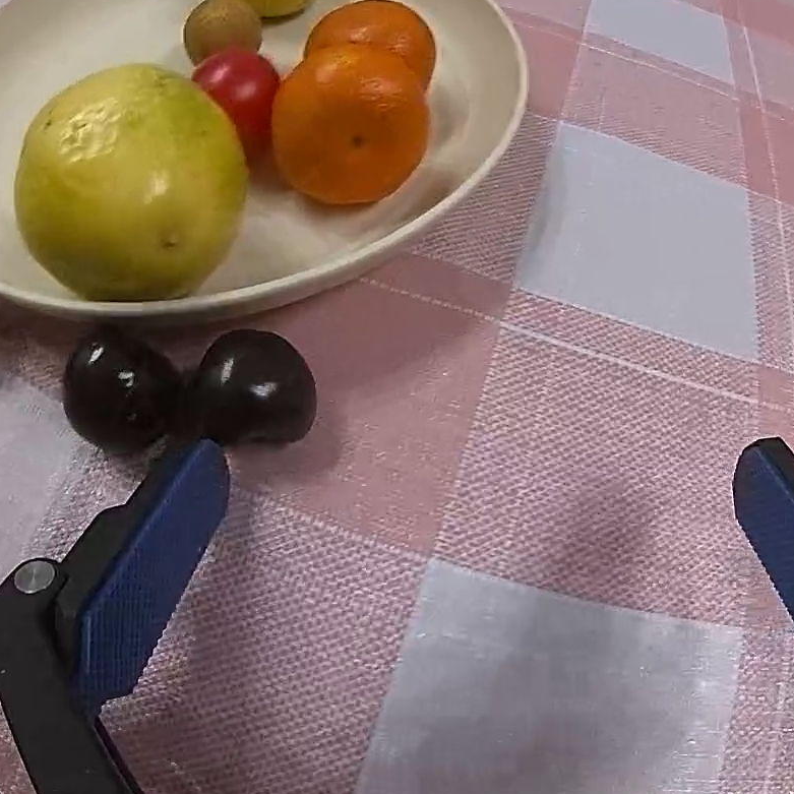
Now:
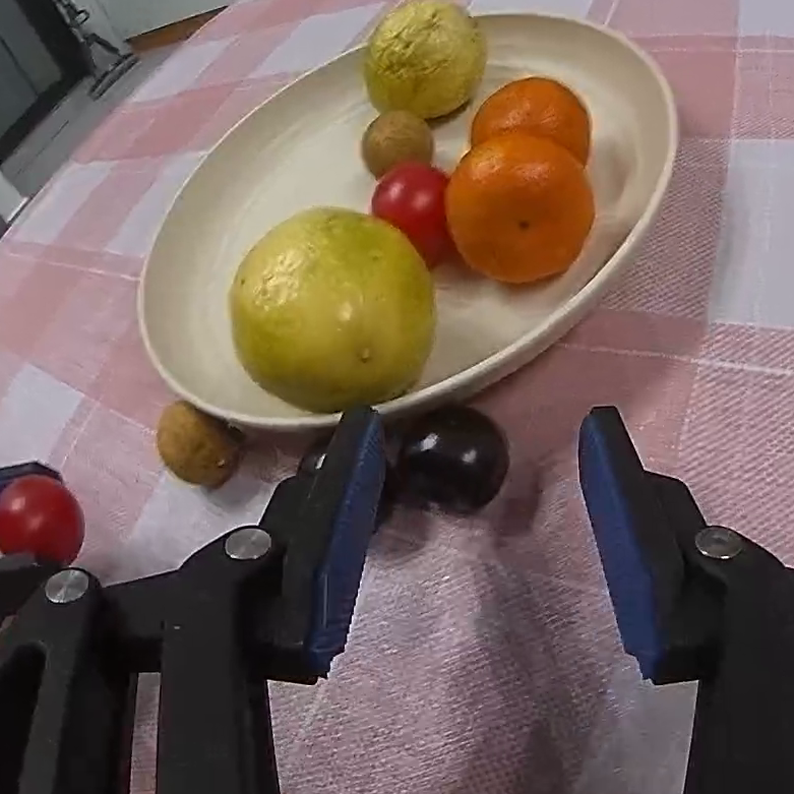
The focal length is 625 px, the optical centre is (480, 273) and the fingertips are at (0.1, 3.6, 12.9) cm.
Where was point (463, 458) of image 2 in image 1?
[256, 390]
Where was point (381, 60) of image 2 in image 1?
out of view
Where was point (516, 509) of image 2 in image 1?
[300, 447]
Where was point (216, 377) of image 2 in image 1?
out of view
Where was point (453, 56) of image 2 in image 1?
out of view
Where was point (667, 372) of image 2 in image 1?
[470, 328]
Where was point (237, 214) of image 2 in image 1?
[29, 66]
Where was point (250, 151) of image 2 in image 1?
[61, 2]
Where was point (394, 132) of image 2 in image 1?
[230, 15]
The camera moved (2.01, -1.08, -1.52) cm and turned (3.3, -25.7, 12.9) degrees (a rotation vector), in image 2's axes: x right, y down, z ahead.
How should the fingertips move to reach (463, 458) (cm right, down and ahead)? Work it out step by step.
Match in image 1: (256, 390)
Lens distortion: too large to triangulate
Depth by eye: about 13.6 cm
Right of the camera: about -0.4 cm
Down from the camera: about 4.2 cm
Offset = (right, down, depth) - fingertips = (-0.4, 4.2, 13.6) - (0.1, 3.6, 12.9) = (-0.5, 0.6, 0.7) cm
Between the fingers? maybe
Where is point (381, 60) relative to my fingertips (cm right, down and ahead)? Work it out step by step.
Match in image 1: out of view, so can't triangulate
Depth by eye: about 23.5 cm
Right of the camera: about -3.9 cm
Down from the camera: about -8.4 cm
Offset = (right, down, depth) - fingertips = (-3.9, -8.4, 23.5) - (0.1, 3.6, 12.9) = (-4.0, -12.0, 10.6) cm
Between the fingers? no
